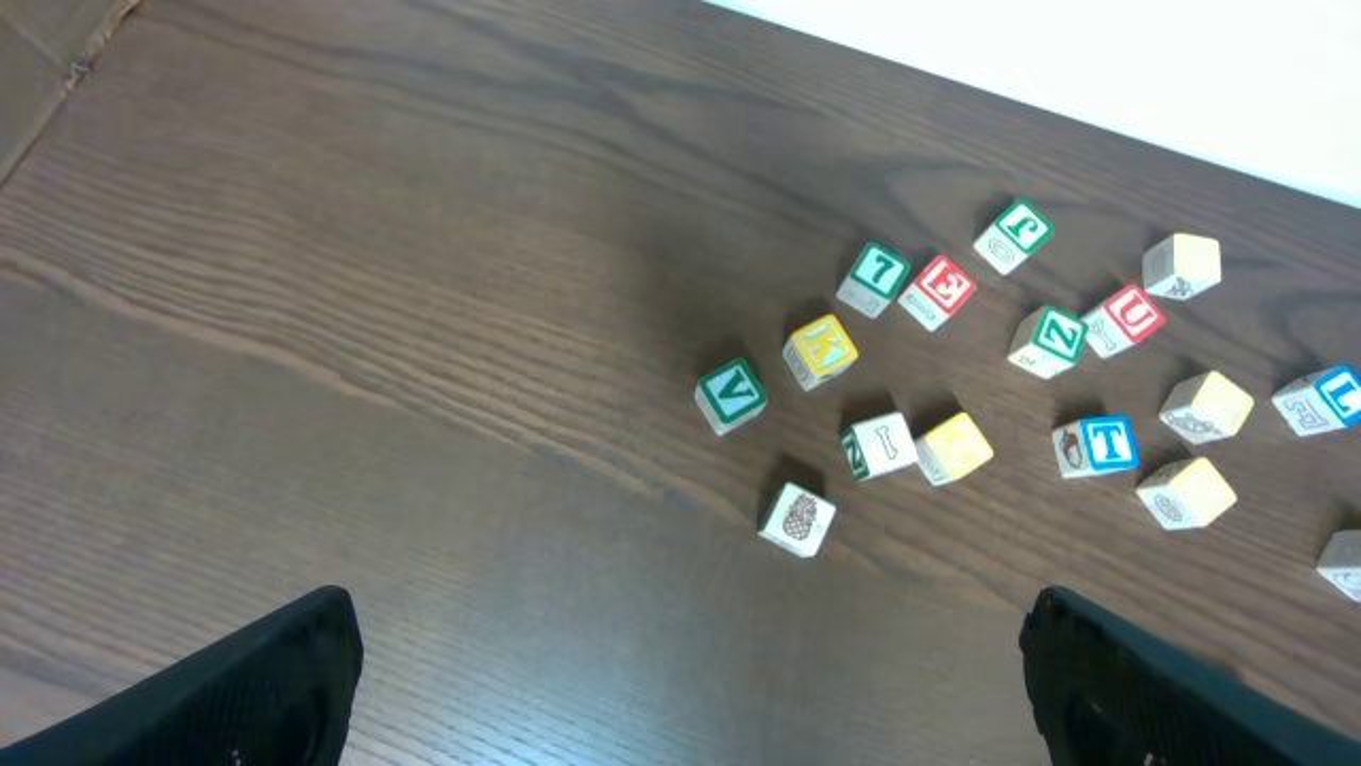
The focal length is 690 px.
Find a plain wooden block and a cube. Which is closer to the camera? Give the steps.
Plain wooden block: pixel (800, 513), depth ≈ 37.3 cm
Cube: pixel (1179, 258), depth ≈ 43.3 cm
Comparison: 37.3 < 43.3
Closer to the camera: plain wooden block
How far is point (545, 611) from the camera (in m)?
0.380
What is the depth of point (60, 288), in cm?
41.3
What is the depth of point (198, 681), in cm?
6.7
